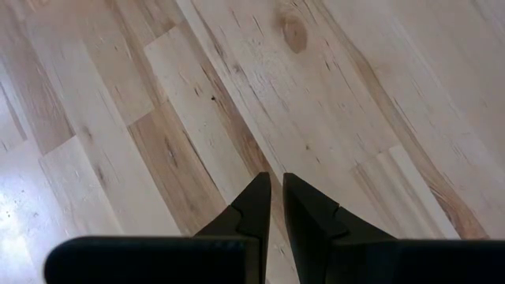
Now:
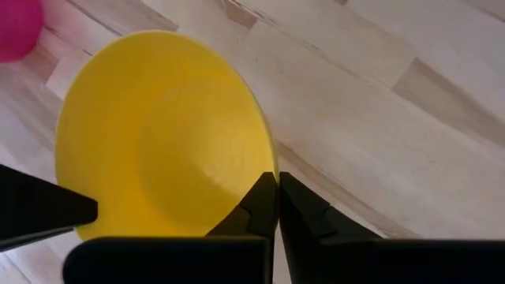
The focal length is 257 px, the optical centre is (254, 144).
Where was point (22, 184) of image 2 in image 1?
moved
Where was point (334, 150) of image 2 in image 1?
[406, 85]
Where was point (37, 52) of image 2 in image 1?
out of view
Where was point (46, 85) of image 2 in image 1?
out of view
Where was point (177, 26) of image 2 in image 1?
out of view
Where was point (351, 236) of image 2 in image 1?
on the gripper
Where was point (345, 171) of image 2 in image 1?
[408, 112]
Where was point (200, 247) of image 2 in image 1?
on the gripper
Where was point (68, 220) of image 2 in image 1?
moved
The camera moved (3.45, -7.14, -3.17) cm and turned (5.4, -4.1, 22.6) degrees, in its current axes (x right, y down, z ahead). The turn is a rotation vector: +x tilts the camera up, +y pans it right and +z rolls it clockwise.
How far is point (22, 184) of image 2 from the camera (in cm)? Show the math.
Match in image 1: it moved, so can't triangulate
Estimated depth ≈ 11.0 cm
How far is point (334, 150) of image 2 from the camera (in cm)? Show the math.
Match in image 1: (406, 85)
Lens distortion: small
Corrected for the turn = (406, 85) rotated by (-5.4, 4.1, -22.6) degrees = (396, 50)
Disparity in y = 50 - 150 = -100 px
Pixels from centre = 50 - 144 = -94 px
Depth = (focal length * move down - pixels from centre * move ahead) / disparity = (257 * (-7.14) - (-94) * (-3.17)) / (-100) = (-1834.98 - 297.98) / (-100) = -2132.96 / (-100) = 21.3 cm
